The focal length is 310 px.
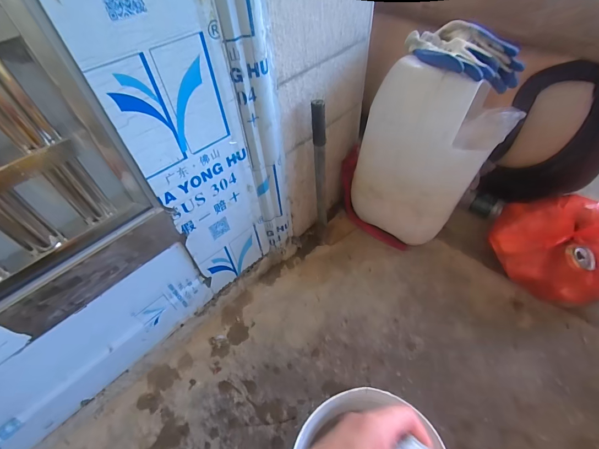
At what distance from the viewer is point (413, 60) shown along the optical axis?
0.608 meters

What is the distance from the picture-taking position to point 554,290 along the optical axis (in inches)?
27.29

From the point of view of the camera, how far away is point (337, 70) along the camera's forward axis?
0.653m

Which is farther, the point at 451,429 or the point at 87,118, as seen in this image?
the point at 451,429

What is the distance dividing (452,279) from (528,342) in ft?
0.663

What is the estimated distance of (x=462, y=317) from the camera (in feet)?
2.337

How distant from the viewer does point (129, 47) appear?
352mm

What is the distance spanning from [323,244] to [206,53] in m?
0.562

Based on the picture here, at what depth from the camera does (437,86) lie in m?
0.585

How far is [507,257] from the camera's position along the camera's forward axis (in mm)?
751

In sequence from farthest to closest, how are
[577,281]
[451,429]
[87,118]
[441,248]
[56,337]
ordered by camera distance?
1. [441,248]
2. [577,281]
3. [451,429]
4. [56,337]
5. [87,118]

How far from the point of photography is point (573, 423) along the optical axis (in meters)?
0.575

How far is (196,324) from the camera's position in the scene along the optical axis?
73.0cm

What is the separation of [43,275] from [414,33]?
78.1 centimetres

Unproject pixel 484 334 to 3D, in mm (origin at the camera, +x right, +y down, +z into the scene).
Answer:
(417, 248, 684)

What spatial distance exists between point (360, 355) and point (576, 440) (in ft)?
1.347

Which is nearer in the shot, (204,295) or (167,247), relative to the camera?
(167,247)

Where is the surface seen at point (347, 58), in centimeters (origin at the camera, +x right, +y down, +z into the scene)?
(10.2, -35.2, 65.8)

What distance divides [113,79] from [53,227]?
22.3 cm

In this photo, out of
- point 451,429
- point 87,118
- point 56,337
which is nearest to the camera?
point 87,118

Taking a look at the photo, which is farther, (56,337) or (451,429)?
(451,429)

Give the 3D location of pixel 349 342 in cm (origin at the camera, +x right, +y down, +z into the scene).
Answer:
(11.4, 27.0, 69.9)

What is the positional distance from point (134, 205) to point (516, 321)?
838 millimetres
